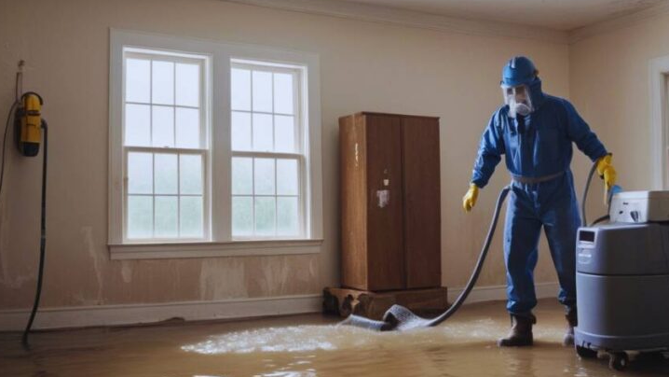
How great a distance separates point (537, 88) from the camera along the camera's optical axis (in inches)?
158

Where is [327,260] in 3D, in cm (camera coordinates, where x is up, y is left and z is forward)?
(-65, 6, 599)

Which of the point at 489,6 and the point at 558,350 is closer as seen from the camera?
the point at 558,350

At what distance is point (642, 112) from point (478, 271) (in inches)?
127

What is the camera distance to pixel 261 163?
19.3 ft

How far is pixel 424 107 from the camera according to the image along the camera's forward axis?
653 cm

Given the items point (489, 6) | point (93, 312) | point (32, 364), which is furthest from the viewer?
point (489, 6)

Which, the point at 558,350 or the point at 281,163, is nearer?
the point at 558,350

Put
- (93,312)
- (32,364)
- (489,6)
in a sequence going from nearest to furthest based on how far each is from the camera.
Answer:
1. (32,364)
2. (93,312)
3. (489,6)

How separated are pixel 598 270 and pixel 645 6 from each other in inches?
157

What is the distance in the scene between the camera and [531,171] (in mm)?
4071

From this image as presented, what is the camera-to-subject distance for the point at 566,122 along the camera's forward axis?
4.05 m

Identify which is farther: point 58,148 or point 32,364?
point 58,148

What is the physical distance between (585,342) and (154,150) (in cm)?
364

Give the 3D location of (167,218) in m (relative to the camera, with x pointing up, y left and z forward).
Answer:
(-0.25, 1.34, 5.53)

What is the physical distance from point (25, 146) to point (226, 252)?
5.47 ft

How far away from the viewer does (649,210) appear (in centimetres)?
327

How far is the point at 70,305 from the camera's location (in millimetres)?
5162

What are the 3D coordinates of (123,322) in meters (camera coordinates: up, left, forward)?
(-1.03, 1.62, 5.28)

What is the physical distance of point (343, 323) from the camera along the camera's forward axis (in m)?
5.05

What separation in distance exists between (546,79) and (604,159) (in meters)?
3.35

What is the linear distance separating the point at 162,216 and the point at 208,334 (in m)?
1.18

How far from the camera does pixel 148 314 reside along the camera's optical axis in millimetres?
5369
